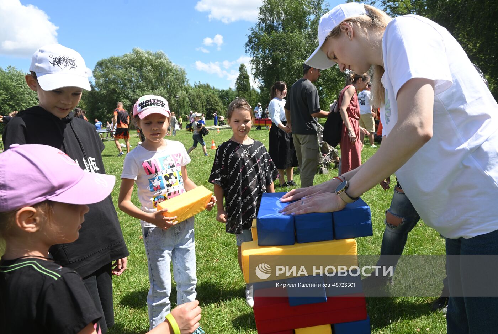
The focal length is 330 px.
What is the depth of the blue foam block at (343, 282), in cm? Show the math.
Edges: (325, 283), (361, 282)
Physical size: about 20.4 cm
Size in the image = sqrt((361 - 325)^2 + (283 - 282)^2) = 36 px
Depth = focal length * physical size / size in the image = 330 * 20.4 / 36 = 187.0 cm
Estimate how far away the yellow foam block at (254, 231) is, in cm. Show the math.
Edges: (253, 218), (255, 241)
Physical size: about 13.2 cm
Size in the image = sqrt((255 - 253)^2 + (241 - 218)^2) = 23 px
Depth = focal length * physical size / size in the image = 330 * 13.2 / 23 = 189.4 cm
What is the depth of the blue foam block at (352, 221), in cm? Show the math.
Edges: (359, 198), (359, 237)
Physical size: about 20.5 cm
Size in the image = 237 - 198 = 39 px
Depth = focal length * physical size / size in the image = 330 * 20.5 / 39 = 173.5 cm
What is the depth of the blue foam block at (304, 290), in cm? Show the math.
Edges: (287, 292), (325, 287)
Physical size: about 20.7 cm
Size in the image = sqrt((325 - 287)^2 + (292 - 287)^2) = 38 px
Depth = focal length * physical size / size in the image = 330 * 20.7 / 38 = 179.8 cm
